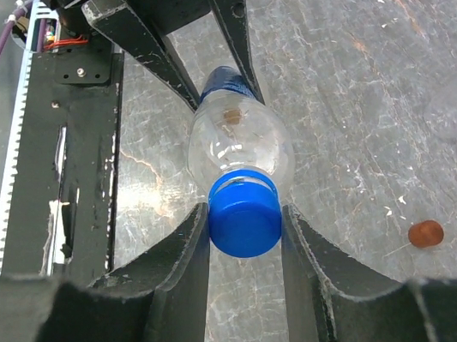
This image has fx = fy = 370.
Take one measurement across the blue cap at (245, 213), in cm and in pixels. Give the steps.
Physical size: about 3.6 cm
Endpoints: (245, 170), (245, 257)
Apparent size = 257 - 170 = 87 px
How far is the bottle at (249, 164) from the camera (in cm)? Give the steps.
Physical size: about 6.0 cm
Endpoints: (188, 156), (293, 170)
Apparent size = sqrt((293 - 188)^2 + (170 - 156)^2) = 106 px
Depth = focal length * physical size / apparent size = 370 * 6.0 / 106 = 20.9 cm
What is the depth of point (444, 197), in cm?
46.8
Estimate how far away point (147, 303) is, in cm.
4.8
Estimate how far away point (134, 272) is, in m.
0.080
